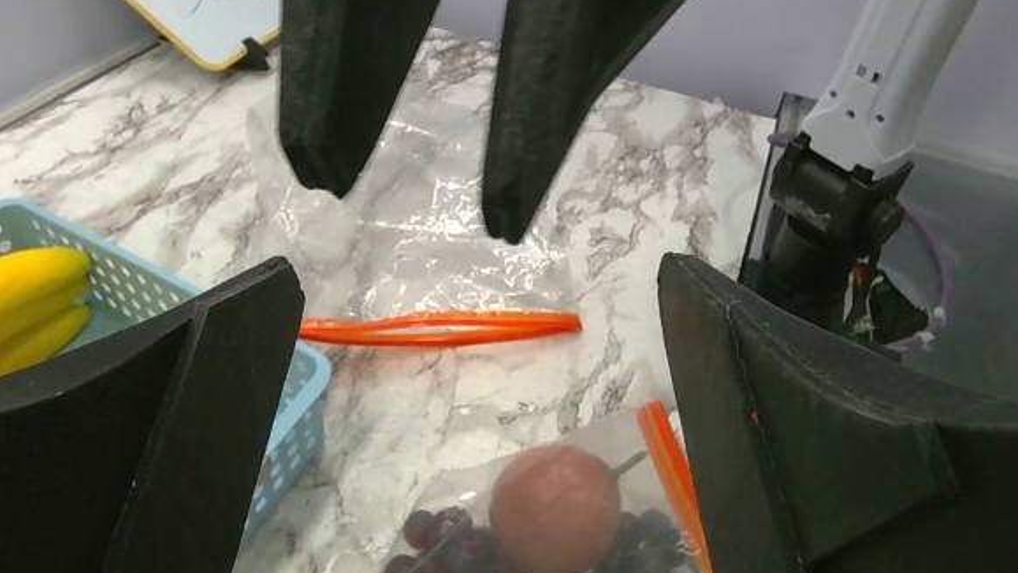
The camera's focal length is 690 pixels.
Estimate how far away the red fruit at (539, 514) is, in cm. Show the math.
Actual size: about 6.8 cm
Edges: (489, 514), (619, 514)
Apparent size = 619 - 489 = 130 px
Distance from the camera = focal length * actual size / apparent size = 690 * 6.8 / 130 = 36.1 cm
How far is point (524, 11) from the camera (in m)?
0.080
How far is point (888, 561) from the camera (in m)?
0.065
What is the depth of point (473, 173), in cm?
66.9
